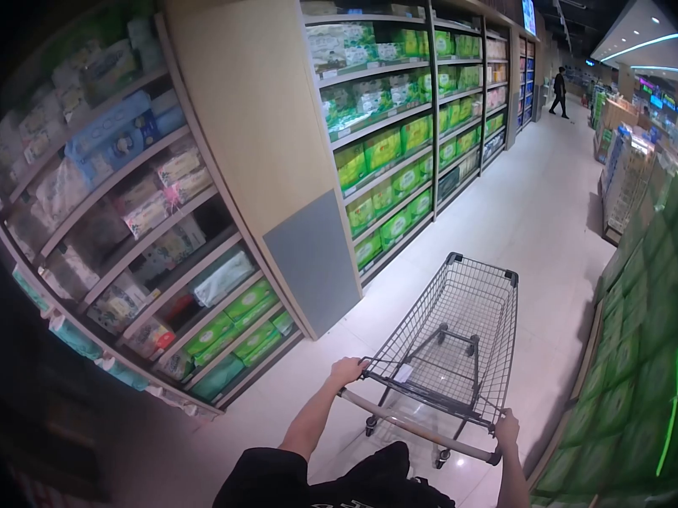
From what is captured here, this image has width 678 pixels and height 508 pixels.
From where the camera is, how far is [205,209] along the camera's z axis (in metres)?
1.518

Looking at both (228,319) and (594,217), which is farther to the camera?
(594,217)

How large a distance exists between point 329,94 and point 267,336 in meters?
1.523

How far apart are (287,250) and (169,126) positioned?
0.823 m

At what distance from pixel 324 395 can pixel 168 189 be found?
0.971 m

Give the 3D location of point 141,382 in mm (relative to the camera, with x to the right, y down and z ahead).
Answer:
(-1091, 676, 991)

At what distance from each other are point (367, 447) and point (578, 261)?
7.690 ft

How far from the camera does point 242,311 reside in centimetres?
141.9

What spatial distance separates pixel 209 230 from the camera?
1604 mm

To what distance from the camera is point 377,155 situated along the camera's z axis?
1617 millimetres

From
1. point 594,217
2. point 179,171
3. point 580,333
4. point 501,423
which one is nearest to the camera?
point 501,423

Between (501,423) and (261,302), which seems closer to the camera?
(501,423)

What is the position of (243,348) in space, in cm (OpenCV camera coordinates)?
(-63.1, 61.4, 156.2)

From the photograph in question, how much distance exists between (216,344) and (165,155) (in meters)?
1.079

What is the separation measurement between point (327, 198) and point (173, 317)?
42.11 inches

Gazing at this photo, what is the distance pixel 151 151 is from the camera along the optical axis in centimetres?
74.9

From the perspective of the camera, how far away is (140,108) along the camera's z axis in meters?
0.624

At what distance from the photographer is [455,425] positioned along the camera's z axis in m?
1.224

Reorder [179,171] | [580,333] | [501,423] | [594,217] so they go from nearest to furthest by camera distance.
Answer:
[501,423] < [179,171] < [580,333] < [594,217]

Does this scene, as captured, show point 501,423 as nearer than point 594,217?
Yes

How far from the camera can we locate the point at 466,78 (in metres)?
1.813

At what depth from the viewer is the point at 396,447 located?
820mm

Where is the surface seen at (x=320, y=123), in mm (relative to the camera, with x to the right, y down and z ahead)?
(-92, -600, 1101)
